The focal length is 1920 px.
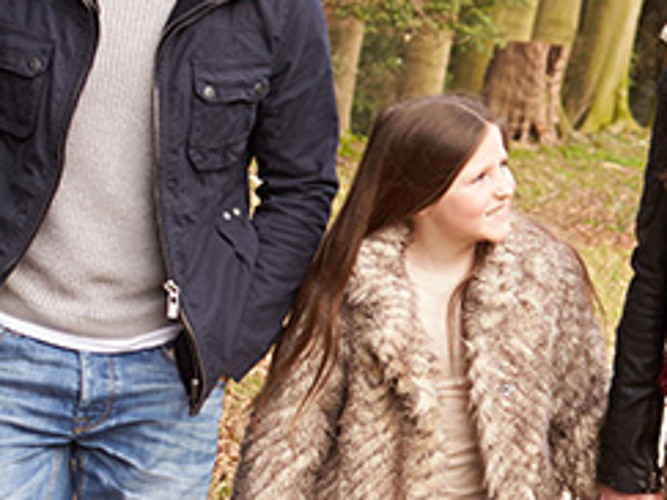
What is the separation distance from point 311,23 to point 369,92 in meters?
20.3

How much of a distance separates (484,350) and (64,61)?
936mm

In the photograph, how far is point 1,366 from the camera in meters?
3.61

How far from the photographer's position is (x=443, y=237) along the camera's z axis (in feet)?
12.2

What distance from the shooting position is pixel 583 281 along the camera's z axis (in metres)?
3.82

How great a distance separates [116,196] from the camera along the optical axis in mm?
3606

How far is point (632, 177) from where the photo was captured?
723 inches

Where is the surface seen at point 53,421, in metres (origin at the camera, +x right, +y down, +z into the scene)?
(-0.51, 0.32, 3.65)

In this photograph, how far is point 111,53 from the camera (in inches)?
141

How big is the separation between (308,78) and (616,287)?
827 cm

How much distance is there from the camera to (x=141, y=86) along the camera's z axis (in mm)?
3581

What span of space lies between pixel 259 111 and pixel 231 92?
15 cm

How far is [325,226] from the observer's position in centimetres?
392

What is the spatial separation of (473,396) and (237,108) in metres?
0.70

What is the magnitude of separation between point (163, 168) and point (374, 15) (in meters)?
8.23

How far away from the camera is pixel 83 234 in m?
3.61

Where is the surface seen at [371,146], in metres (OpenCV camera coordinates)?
(0.07, -0.20, 3.68)

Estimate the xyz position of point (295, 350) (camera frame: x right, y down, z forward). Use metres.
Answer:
(-0.07, 0.19, 3.70)
